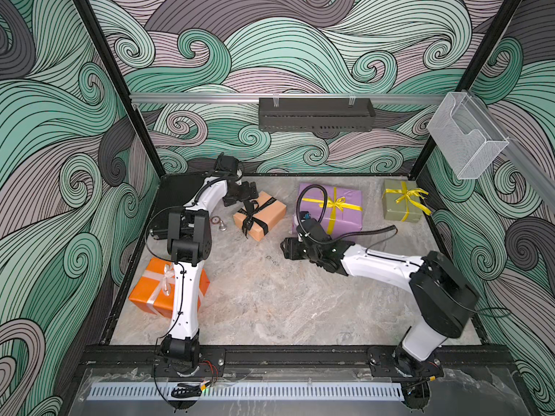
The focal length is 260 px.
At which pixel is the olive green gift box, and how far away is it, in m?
(401, 199), 1.056 m
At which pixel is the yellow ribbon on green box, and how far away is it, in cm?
(409, 196), 106.2 cm
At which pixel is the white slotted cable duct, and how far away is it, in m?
(130, 391), 0.710 m
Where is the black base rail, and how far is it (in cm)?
(96, 361), 75.9 cm
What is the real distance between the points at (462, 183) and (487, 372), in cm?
59.2
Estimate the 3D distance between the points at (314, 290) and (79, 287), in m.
0.71
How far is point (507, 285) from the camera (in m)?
0.78
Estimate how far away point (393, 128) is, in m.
1.09
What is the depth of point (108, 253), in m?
0.89
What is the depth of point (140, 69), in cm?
90.6
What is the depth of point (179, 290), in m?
0.64
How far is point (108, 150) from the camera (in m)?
0.89
